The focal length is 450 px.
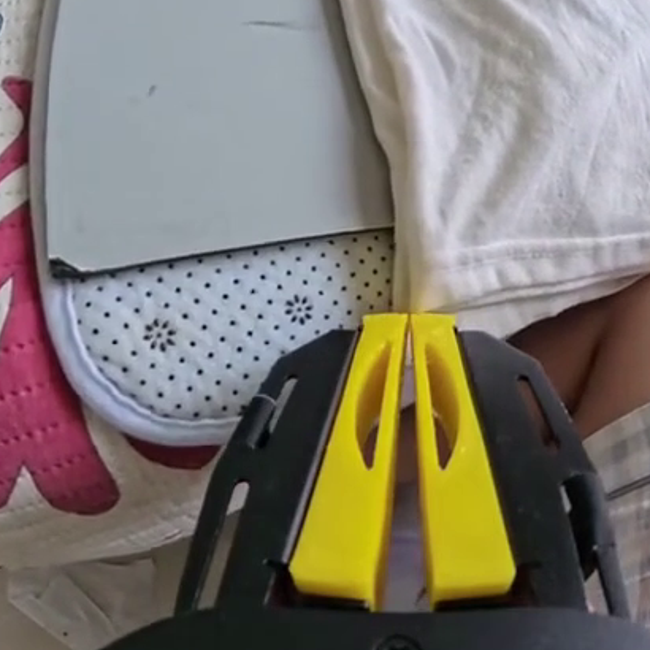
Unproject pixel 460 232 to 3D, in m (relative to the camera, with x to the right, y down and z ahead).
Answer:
(0.049, -0.034, 0.154)

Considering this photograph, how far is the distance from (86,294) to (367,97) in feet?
0.403

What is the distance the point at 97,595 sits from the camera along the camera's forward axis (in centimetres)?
46.7

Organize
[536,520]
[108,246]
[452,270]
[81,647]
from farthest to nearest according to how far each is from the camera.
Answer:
1. [81,647]
2. [452,270]
3. [108,246]
4. [536,520]

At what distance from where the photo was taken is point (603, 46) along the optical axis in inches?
7.05

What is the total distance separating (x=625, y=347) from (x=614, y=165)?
10.0cm

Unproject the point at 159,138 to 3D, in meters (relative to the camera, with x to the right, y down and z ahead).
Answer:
(-0.056, -0.060, 0.136)

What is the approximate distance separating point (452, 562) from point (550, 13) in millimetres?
244

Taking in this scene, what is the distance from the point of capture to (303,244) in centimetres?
14.9

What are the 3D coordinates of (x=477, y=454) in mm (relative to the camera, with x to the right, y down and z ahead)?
(28, 24, 77)

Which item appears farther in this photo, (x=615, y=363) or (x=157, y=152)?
(x=615, y=363)

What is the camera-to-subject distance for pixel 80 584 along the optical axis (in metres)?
0.464

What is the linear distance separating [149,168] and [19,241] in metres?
0.047

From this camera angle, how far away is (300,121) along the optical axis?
15.3cm

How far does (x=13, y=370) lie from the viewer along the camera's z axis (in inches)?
4.48

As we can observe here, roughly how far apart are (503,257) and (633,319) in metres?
0.117

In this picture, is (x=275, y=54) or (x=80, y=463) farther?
(x=275, y=54)

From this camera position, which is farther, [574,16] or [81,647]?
[81,647]

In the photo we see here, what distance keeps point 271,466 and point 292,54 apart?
15.3cm

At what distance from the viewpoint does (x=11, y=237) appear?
12.0 centimetres

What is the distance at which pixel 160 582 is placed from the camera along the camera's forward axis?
0.486m

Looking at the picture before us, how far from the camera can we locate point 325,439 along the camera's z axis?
0.085m

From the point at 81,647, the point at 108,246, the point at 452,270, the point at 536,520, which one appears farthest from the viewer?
the point at 81,647
